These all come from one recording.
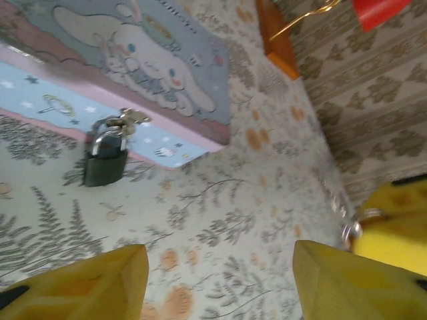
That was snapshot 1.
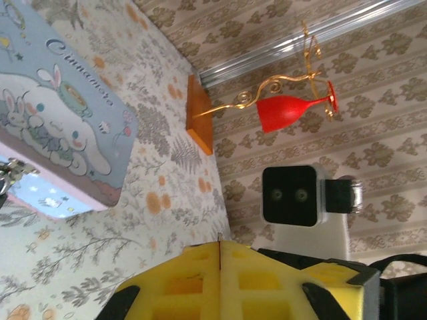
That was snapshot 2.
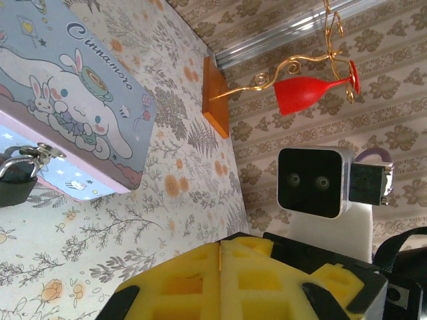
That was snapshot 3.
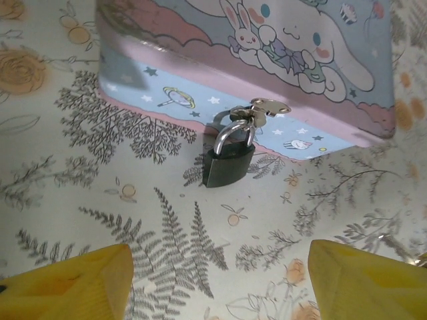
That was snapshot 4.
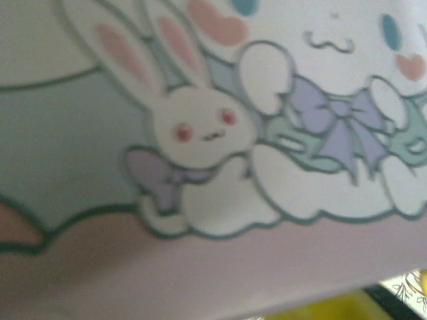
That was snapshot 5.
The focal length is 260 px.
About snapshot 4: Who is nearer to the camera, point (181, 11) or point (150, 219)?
Point (181, 11).
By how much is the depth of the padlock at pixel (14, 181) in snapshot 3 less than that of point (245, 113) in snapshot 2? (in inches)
25.2 inches.
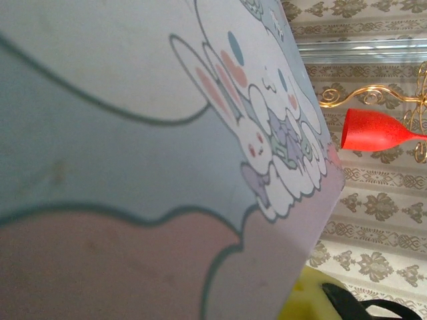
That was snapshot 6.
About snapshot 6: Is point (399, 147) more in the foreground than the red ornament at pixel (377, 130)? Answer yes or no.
No.
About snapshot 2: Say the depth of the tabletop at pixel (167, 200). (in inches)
~18.9 inches.
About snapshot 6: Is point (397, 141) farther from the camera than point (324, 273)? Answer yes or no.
No.
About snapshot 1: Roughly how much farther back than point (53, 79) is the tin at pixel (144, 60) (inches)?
~1.6 inches.
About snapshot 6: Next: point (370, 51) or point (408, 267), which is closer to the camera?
Point (408, 267).
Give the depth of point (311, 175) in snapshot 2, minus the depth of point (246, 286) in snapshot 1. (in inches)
-4.7 inches.
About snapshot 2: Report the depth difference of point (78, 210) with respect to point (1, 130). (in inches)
~3.0 inches.
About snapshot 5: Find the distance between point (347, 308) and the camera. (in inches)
~2.4 inches.
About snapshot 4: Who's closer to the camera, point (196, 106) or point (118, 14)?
Point (118, 14).
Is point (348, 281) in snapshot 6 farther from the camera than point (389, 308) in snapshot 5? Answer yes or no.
Yes.
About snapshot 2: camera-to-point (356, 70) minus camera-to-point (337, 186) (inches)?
~22.3 inches.
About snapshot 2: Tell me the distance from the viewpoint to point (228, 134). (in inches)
~33.5 inches.
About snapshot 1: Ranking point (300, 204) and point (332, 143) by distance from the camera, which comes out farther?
Point (332, 143).
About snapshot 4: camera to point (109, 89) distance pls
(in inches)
~5.7 inches.
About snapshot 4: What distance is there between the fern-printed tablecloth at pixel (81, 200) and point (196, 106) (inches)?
~3.3 inches.
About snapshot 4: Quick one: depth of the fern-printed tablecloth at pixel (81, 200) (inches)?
~5.7 inches.
